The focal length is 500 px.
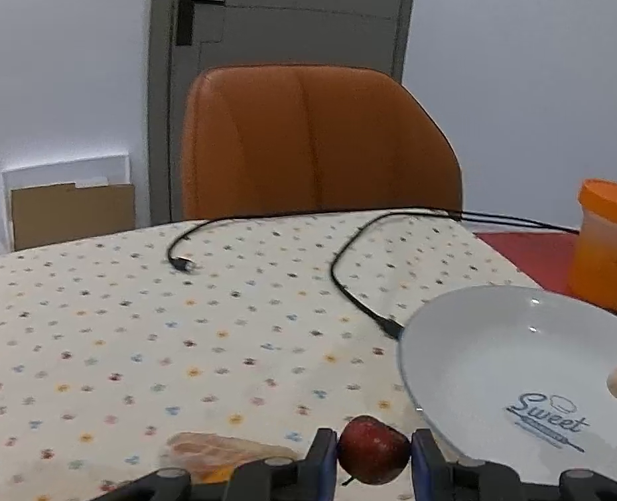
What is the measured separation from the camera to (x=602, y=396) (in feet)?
0.921

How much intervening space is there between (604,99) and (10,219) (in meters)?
1.732

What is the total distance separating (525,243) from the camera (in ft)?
1.756

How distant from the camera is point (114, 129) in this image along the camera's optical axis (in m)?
1.528

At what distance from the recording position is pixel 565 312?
32.9cm

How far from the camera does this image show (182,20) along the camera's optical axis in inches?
56.84

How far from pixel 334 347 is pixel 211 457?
134 millimetres

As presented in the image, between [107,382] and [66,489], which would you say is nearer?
[66,489]

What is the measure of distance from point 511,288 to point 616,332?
88 mm

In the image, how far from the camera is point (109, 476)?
0.727ft

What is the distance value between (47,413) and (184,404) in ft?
0.290

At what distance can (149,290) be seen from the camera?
0.389 meters

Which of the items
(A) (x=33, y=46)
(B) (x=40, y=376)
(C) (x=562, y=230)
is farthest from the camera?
(A) (x=33, y=46)

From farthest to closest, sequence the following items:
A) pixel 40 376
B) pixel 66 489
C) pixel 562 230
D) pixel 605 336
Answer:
1. pixel 562 230
2. pixel 605 336
3. pixel 40 376
4. pixel 66 489

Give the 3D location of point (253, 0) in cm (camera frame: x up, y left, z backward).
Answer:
(82.8, 20.4, -148.0)

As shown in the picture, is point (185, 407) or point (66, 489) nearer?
point (66, 489)

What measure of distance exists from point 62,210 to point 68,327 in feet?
4.407

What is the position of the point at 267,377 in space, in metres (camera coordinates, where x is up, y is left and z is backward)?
(-0.078, 0.027, -0.299)

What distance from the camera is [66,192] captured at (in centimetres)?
148.8

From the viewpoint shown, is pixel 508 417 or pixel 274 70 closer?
pixel 508 417

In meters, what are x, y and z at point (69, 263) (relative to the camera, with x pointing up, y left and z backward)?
(-0.005, 0.227, -0.430)

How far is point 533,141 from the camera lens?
111.9 centimetres

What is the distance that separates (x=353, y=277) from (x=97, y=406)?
0.780 feet
